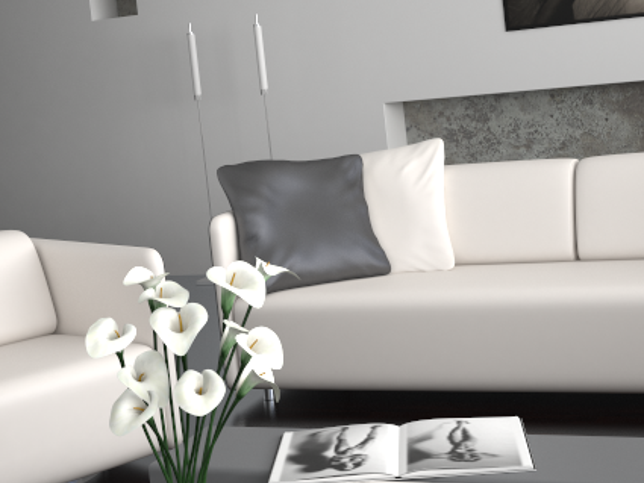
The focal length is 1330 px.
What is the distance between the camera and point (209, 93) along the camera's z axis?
725 cm

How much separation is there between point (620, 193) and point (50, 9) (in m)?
4.08

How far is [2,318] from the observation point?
13.8 feet

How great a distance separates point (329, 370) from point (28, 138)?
3.90 meters

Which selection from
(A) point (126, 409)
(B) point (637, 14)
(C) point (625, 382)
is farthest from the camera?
(B) point (637, 14)

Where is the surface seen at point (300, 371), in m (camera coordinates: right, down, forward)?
(-0.07, 0.43, 4.51)

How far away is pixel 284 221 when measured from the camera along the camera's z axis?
465 cm

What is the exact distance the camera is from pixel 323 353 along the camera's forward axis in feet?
14.7

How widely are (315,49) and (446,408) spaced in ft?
9.91

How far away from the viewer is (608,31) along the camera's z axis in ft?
20.8

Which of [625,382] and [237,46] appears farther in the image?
[237,46]

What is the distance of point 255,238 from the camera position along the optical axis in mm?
4596

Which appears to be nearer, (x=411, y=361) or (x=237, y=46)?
(x=411, y=361)

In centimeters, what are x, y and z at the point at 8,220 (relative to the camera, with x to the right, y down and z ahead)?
(-189, -13, 795)

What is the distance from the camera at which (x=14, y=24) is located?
769cm

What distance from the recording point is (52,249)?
14.2ft

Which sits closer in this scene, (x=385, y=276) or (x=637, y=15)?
(x=385, y=276)

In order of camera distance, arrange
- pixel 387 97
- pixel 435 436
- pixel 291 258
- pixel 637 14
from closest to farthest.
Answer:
pixel 435 436, pixel 291 258, pixel 637 14, pixel 387 97

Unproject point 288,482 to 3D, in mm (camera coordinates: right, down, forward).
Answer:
(-71, 492, 2784)

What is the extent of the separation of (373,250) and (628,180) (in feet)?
2.95

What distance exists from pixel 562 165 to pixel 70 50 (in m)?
3.71

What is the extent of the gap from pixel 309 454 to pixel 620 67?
154 inches

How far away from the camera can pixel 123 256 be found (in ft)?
13.2
